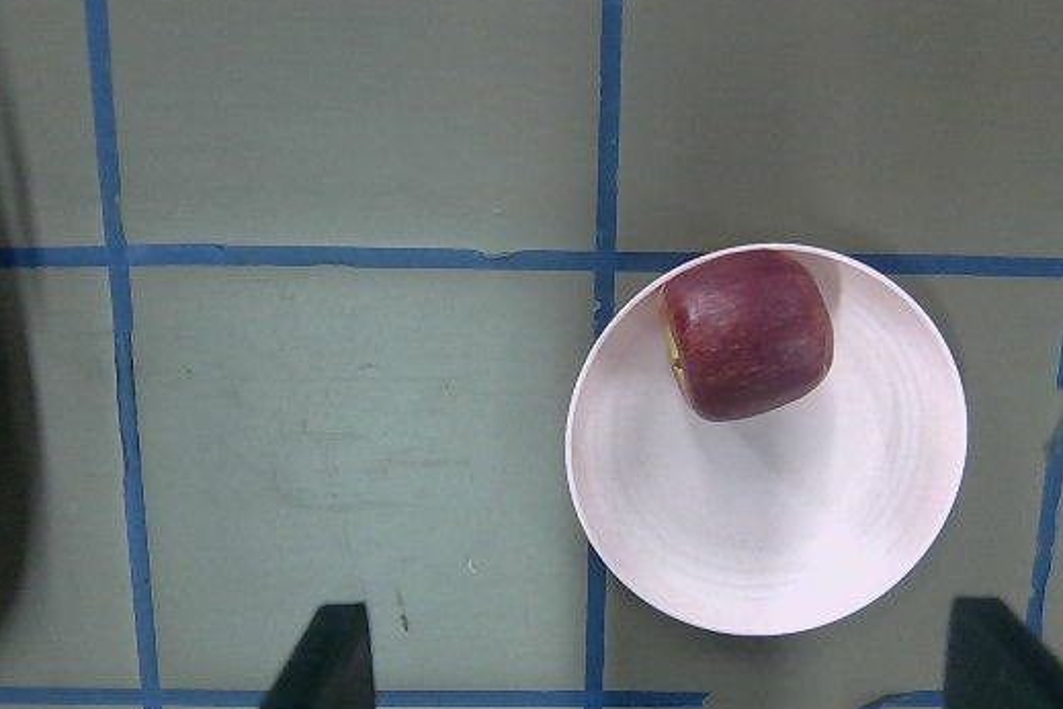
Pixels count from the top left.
Prompt: Sweeping your eyes across from the right edge, would the apple be seen before or after the midpoint?
Response: before

Prompt: If the left half of the photo were blacked out, could you still see the plate at [769, 523]?
Response: yes

